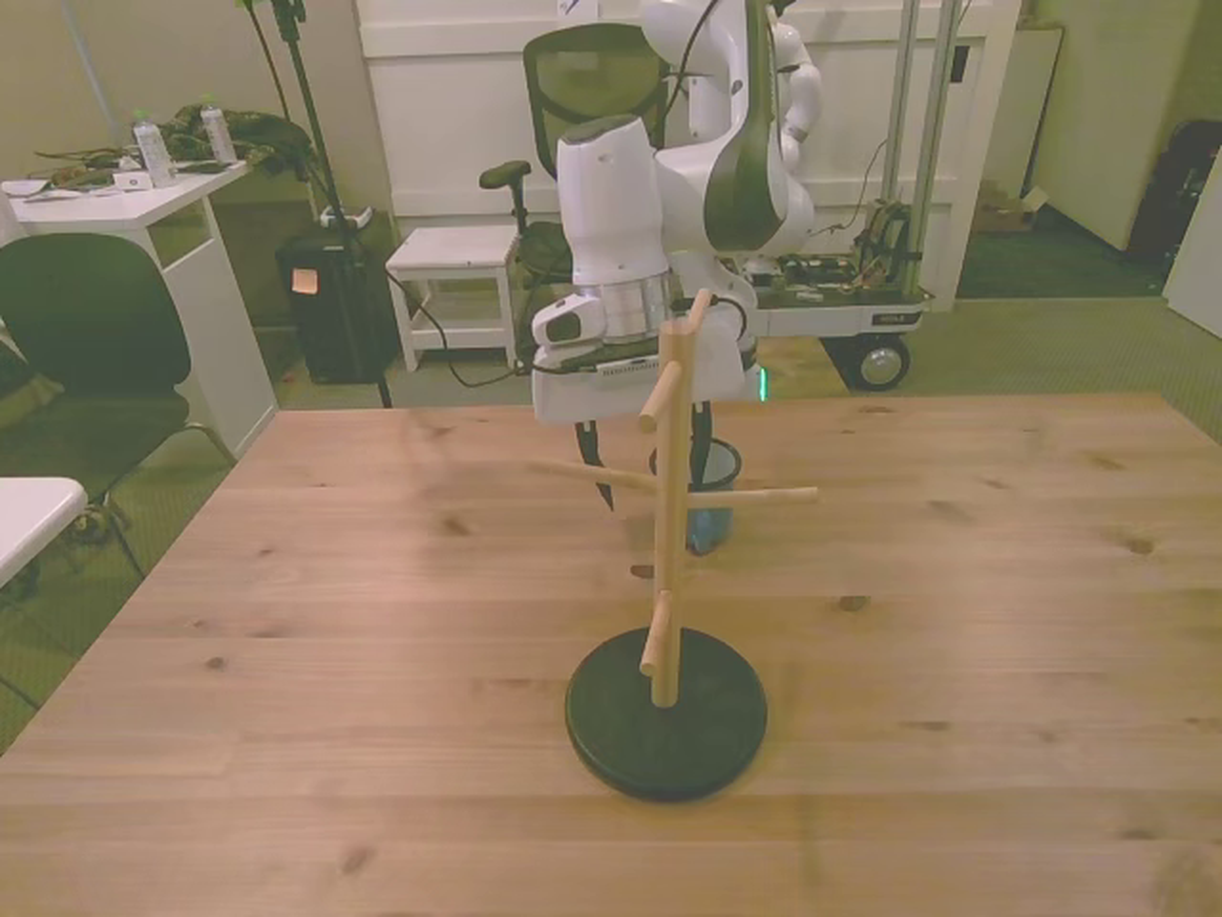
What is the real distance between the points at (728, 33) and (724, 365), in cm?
31.1
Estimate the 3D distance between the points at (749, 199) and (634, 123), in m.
0.12
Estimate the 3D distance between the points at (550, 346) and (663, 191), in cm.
17.1
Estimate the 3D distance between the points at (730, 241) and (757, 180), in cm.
5.7
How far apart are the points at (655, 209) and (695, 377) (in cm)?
15.5
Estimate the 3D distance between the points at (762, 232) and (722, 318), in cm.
8.2
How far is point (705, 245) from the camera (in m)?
0.69
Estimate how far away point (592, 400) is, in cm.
70.2
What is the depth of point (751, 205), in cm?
64.6
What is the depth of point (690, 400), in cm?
71.6
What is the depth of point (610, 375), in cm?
69.5
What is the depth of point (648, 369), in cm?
69.6
